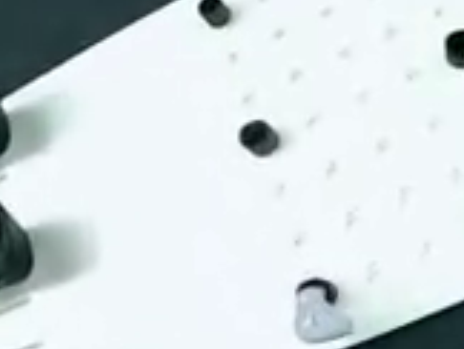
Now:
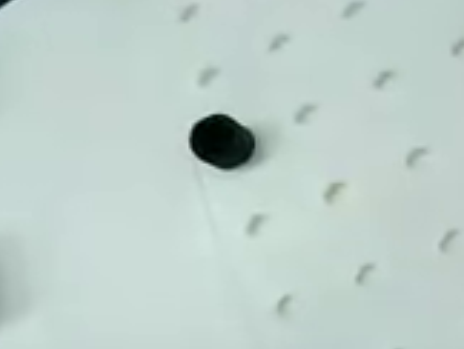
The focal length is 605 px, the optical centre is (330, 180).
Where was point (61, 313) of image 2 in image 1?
[143, 258]
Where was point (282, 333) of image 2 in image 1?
[298, 259]
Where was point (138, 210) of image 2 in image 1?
[202, 185]
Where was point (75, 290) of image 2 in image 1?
[155, 241]
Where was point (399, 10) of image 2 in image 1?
[372, 53]
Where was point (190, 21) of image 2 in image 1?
[235, 61]
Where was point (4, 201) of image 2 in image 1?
[99, 184]
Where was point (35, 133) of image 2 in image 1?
[123, 136]
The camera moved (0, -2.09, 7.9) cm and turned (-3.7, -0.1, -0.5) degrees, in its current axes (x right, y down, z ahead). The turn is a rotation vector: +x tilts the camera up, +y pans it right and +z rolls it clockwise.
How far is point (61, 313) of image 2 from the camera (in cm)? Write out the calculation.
Match in image 1: (143, 258)
Lens distortion: too large to triangulate
Depth ≈ 14.9 cm
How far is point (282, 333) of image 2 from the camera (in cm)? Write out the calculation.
Match in image 1: (298, 259)
Lens distortion: small
Corrected for the turn = (298, 259) rotated by (3.7, 0.1, 0.5) degrees = (299, 219)
Disparity in y = 219 - 333 = -114 px
Pixels from centre = 219 - 180 = 39 px
Depth = (focal length * move down - pixels from centre * move ahead) / disparity = (605 * (-2.09) - 39 * 7.9) / (-114) = (-1264.45 - 308.1) / (-114) = -1572.55 / (-114) = 13.8 cm
